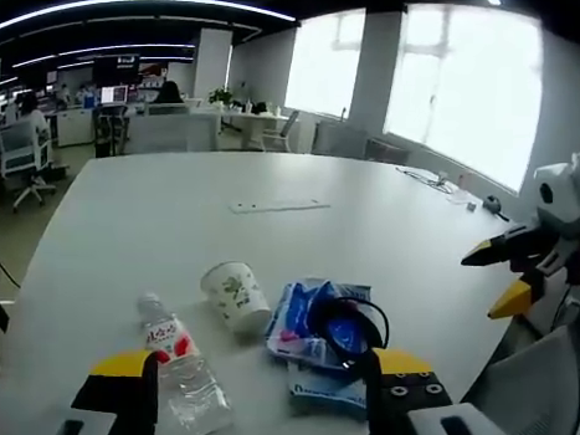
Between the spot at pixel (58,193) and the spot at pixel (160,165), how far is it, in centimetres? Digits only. 240.4
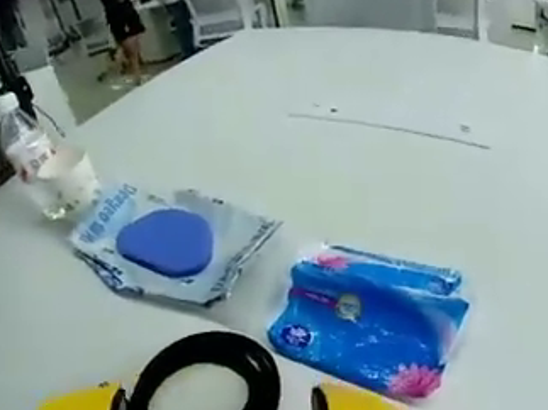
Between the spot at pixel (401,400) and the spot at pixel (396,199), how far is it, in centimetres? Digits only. 20.3
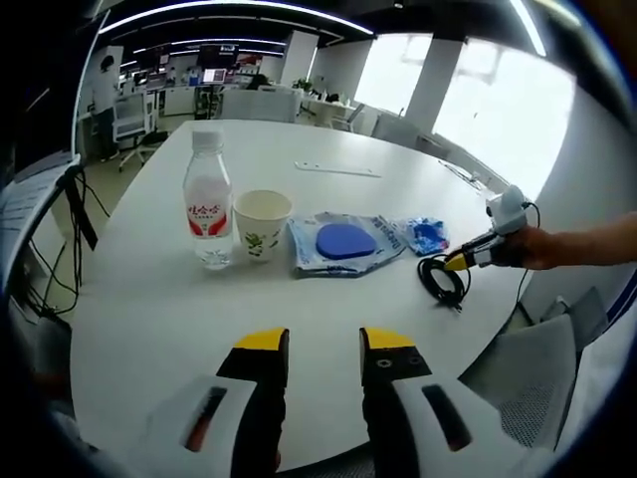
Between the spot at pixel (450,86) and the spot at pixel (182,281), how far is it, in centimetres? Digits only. 341.2
